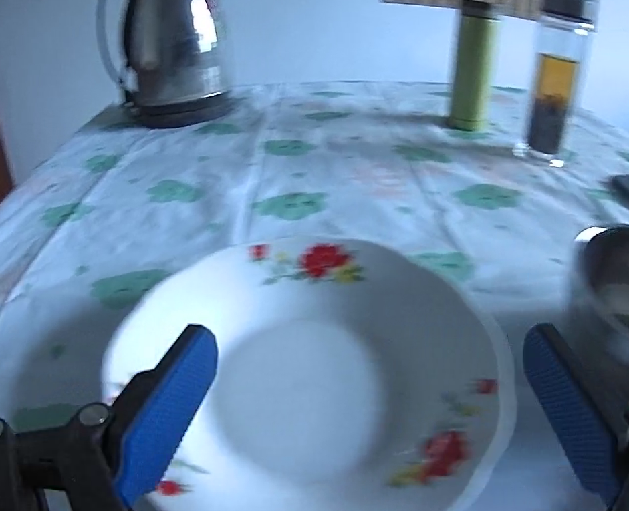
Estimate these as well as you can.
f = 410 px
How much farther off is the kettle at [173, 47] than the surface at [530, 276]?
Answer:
about 237mm
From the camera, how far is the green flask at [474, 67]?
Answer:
about 477mm
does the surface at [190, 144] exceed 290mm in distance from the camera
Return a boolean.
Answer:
true
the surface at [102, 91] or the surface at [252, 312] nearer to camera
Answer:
the surface at [252, 312]
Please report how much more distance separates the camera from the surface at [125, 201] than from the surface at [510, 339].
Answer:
about 149mm
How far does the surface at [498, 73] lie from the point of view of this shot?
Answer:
about 1730mm
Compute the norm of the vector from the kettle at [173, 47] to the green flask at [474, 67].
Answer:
about 425mm
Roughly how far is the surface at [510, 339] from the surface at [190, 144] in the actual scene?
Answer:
about 424mm
